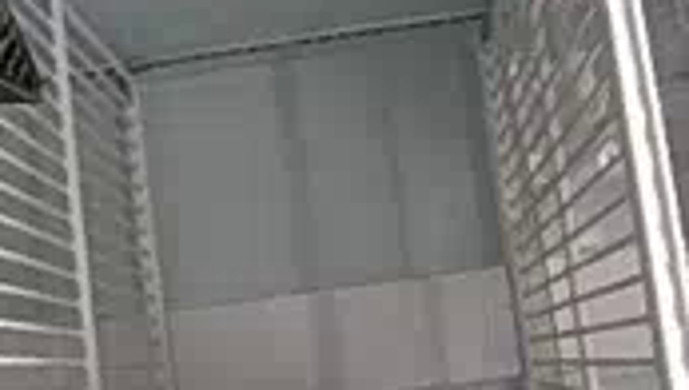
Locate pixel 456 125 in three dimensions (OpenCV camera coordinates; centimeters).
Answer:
(8.7, -5.3, 69.1)

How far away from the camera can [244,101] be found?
0.701m

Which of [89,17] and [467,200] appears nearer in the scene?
[89,17]

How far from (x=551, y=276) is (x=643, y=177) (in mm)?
235

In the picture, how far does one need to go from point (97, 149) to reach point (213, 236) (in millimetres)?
113

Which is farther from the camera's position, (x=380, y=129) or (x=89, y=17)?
(x=380, y=129)

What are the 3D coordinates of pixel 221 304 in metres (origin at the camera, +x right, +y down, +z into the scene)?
(-0.096, 0.086, 0.667)

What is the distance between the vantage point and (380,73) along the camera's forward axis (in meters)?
0.699

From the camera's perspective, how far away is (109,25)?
0.609 meters

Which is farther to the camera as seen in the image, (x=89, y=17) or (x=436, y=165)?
(x=436, y=165)

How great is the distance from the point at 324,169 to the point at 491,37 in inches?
6.31

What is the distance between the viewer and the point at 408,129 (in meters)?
0.692

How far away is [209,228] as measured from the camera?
684mm

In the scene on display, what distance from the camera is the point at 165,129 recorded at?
0.698 metres

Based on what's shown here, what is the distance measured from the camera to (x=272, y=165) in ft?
2.269

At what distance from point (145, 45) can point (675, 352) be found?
463 mm

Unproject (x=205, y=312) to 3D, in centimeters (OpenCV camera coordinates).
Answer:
(-10.8, 9.1, 66.2)

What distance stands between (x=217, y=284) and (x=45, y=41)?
23.5 centimetres

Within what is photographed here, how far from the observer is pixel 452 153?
2.256 ft

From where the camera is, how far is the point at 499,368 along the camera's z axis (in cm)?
63.9
